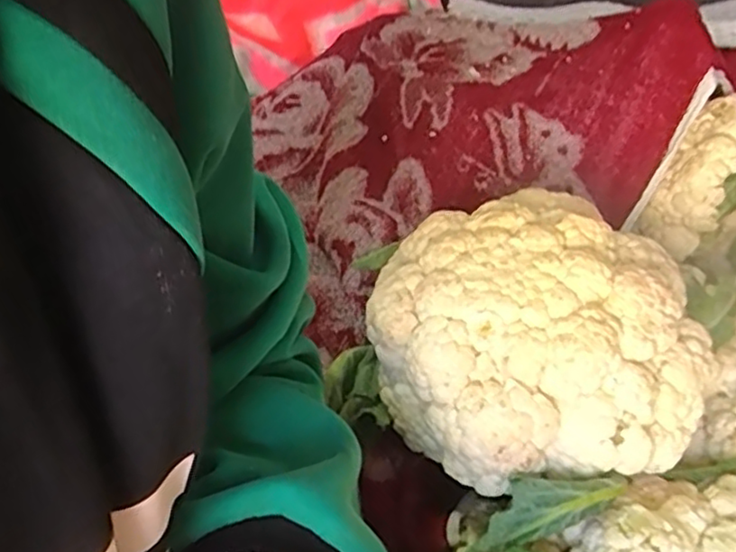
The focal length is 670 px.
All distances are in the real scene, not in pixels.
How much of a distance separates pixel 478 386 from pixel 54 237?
0.227 meters

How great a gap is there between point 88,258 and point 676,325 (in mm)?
296

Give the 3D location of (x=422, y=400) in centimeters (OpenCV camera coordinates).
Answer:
(2.9, 6.7, 36.3)

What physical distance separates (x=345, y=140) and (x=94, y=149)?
0.397 metres

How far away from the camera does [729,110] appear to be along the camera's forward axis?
1.622ft

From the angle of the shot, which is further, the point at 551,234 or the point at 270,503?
the point at 551,234

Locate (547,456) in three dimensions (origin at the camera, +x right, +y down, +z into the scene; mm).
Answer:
(90, 91, 339)

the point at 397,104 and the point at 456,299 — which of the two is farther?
the point at 397,104

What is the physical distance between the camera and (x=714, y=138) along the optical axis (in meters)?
0.484

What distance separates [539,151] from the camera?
0.498 meters

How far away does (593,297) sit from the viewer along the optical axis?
34.1cm

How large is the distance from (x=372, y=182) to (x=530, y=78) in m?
0.151

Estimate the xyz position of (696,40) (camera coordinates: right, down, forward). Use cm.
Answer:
(24.0, -17.2, 49.2)

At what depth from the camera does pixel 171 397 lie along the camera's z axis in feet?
0.606

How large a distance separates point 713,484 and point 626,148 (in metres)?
0.239

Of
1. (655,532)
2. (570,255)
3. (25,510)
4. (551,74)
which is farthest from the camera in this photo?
(551,74)

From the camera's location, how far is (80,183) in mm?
163

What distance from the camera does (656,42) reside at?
1.557 ft

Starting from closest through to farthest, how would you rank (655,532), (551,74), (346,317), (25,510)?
(25,510) < (655,532) < (346,317) < (551,74)

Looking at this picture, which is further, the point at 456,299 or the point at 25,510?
the point at 456,299

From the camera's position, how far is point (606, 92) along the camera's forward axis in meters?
0.494

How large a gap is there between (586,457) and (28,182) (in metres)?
0.277

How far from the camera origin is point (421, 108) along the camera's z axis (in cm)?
52.6
